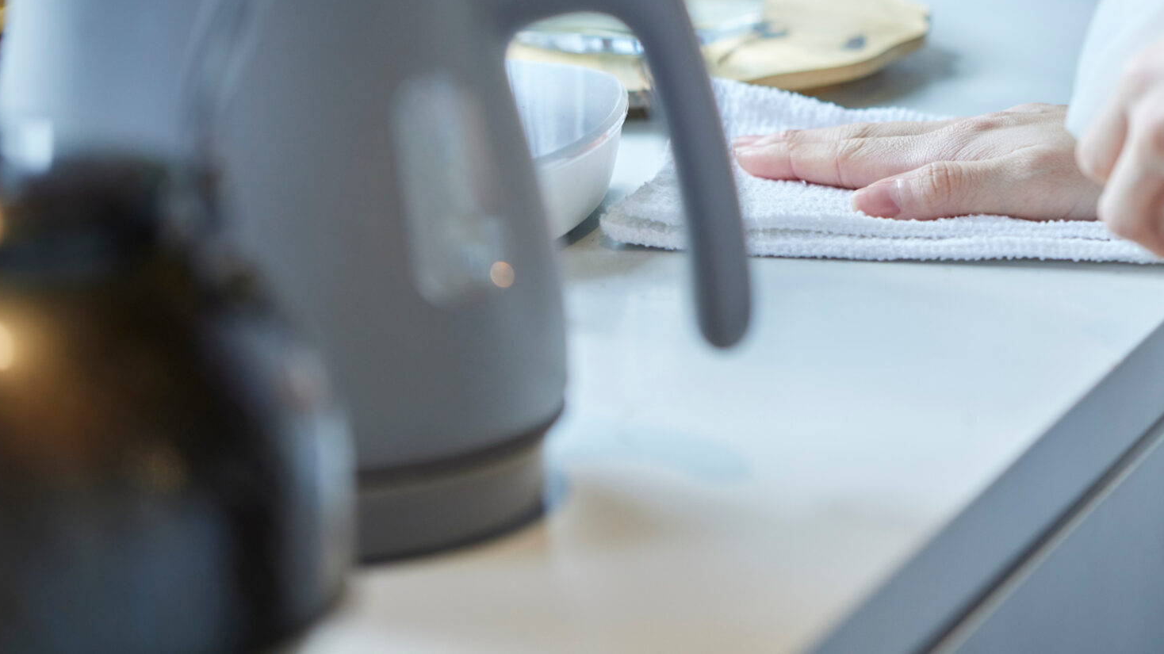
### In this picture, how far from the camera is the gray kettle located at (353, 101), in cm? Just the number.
84

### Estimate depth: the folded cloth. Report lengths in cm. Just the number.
112

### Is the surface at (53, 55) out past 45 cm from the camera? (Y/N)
Y

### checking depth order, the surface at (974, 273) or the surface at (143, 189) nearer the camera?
surface at (143, 189)

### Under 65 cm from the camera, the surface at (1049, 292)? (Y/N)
N

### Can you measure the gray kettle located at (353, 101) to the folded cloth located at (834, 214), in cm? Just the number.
32

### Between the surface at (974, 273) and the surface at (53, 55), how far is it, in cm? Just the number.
38

